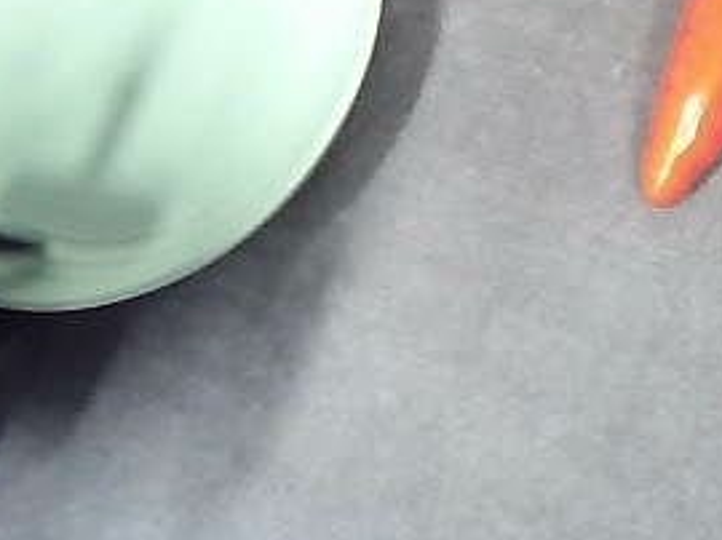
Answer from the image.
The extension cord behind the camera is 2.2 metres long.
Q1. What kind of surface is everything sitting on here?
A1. A plain grey surface

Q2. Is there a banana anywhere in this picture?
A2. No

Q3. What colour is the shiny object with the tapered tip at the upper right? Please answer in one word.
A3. Orange

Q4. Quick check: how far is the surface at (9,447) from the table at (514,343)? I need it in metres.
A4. Straight line: 0.164 m.

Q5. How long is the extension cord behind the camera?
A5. 2.2 metres

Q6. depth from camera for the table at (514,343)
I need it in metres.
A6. I'd estimate 0.345 m.

